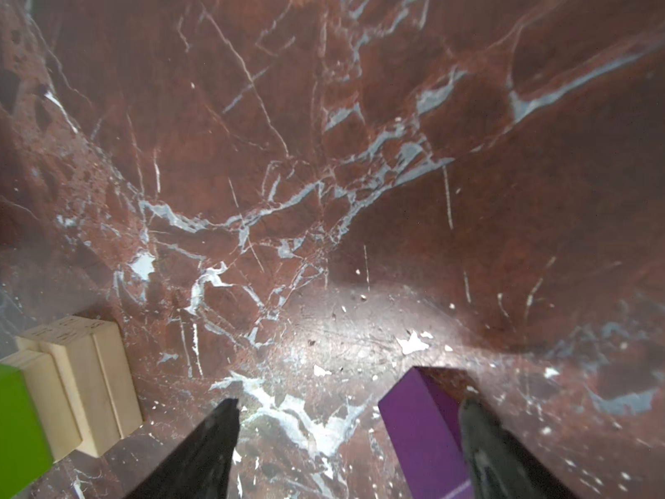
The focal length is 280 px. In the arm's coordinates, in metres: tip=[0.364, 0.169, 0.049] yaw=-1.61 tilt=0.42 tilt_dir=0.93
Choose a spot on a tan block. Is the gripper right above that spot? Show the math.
Tan block: pixel (36, 364)
Where the gripper would land: (371, 349)
Error right in the picture: about -0.184 m
Error up in the picture: about -0.024 m
Picture right, in the arm's axes = (cos(yaw), sin(yaw)) = (cos(-1.61), sin(-1.61)) = (-0.039, -0.999)
Picture up, in the arm's axes = (-sin(yaw), cos(yaw)) = (0.999, -0.039)
Move = error right * picture right + error up * picture up = -0.184 * (-0.039, -0.999) + (-0.024) * (0.999, -0.039) = (-0.017, 0.185) m
Goal = tip + move = (0.364, 0.169) + (-0.017, 0.185) = (0.347, 0.354) m
Distance to move = sqrt((-0.017)^2 + 0.185^2) = 0.186 m
Lined up (within 0.02 m)? 0.186 >= 0.02, so no
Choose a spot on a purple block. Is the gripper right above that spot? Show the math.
Purple block: pixel (419, 409)
Where the gripper would land: (371, 349)
Error right in the picture: about 0.024 m
Error up in the picture: about -0.015 m
Picture right, in the arm's axes = (cos(yaw), sin(yaw)) = (cos(-1.61), sin(-1.61)) = (-0.039, -0.999)
Picture up, in the arm's axes = (-sin(yaw), cos(yaw)) = (0.999, -0.039)
Move = error right * picture right + error up * picture up = 0.024 * (-0.039, -0.999) + (-0.015) * (0.999, -0.039) = (-0.016, -0.023) m
Goal = tip + move = (0.364, 0.169) + (-0.016, -0.023) = (0.348, 0.146) m
Distance to move = sqrt((-0.016)^2 + (-0.023)^2) = 0.028 m
Lined up (within 0.02 m)? 0.028 >= 0.02, so no
